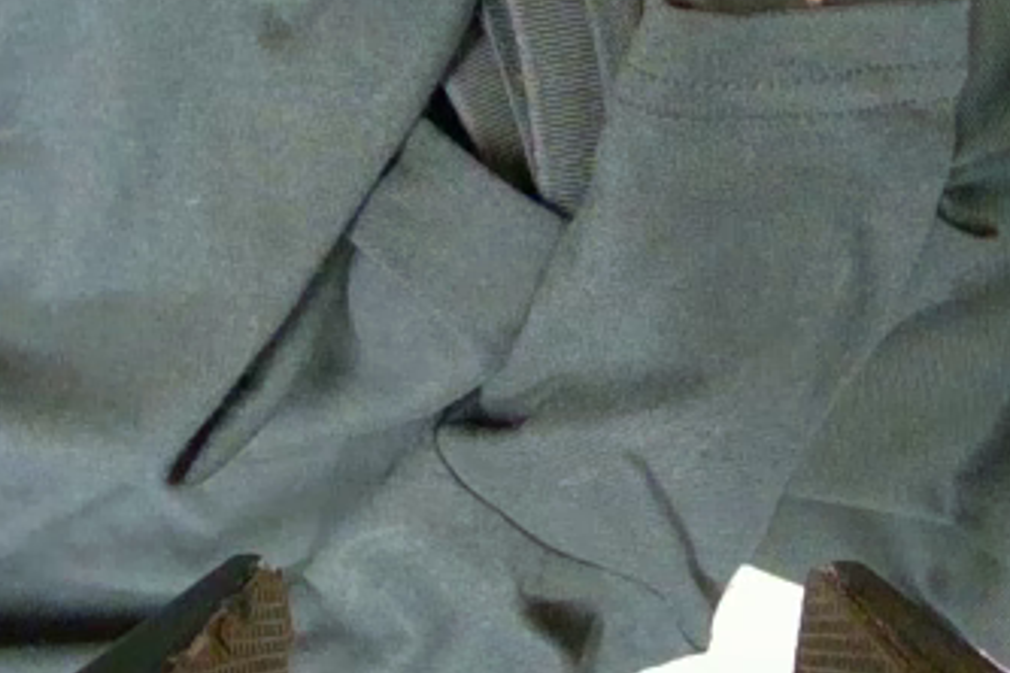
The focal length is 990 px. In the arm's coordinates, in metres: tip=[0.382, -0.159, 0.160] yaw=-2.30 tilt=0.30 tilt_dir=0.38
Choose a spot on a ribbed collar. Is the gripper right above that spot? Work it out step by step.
Ribbed collar: pixel (547, 56)
Spot straight below the gripper: (683, 289)
Error right in the image ≈ -0.027 m
Error up in the image ≈ 0.043 m
Image right, in the arm's axes = (cos(yaw), sin(yaw)) = (cos(-2.30), sin(-2.30)) = (-0.666, -0.746)
Image up, in the arm's axes = (-sin(yaw), cos(yaw)) = (0.746, -0.666)
Move = error right · image right + error up · image up = -0.027 · (-0.666, -0.746) + 0.043 · (0.746, -0.666) = (0.050, -0.008) m
New position = tip + move = (0.382, -0.159) + (0.050, -0.008) = (0.432, -0.167) m
Length of the move = √(0.050² + (-0.008)²) = 0.051 m
Lined up (within 0.02 m)? 0.051 ≥ 0.02, so no
